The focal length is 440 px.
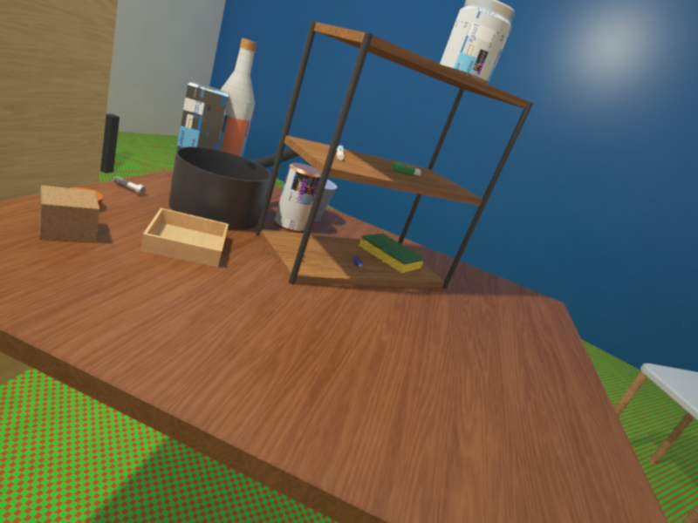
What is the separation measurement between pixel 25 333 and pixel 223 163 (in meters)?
0.534

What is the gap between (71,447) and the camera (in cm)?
112.5

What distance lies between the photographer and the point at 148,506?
3.462 feet

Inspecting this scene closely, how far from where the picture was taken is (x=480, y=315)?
2.628ft

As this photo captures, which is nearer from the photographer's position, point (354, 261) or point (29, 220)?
point (29, 220)

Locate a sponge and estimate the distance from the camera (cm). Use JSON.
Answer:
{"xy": [391, 252], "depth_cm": 83.9}

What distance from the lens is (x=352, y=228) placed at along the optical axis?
3.300ft

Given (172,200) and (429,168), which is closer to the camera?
(172,200)

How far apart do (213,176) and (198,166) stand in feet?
0.511

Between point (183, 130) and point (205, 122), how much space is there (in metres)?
0.045

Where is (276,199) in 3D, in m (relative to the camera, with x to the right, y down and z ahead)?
(-0.168, -0.144, 1.019)

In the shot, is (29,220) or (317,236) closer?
(29,220)

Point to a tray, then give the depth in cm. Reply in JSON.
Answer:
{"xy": [186, 233], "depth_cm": 70.9}

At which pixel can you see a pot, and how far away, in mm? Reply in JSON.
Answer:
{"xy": [219, 190], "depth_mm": 737}

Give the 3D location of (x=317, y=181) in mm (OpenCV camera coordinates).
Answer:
(-61, -152, 841)

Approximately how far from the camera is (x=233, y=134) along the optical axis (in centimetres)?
93.9

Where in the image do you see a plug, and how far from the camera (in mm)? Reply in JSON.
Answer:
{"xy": [405, 169], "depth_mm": 758}

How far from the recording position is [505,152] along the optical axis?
2.477 feet

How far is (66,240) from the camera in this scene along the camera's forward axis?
1.908 ft

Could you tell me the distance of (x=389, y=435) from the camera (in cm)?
45.3

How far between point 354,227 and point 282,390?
23.79 inches
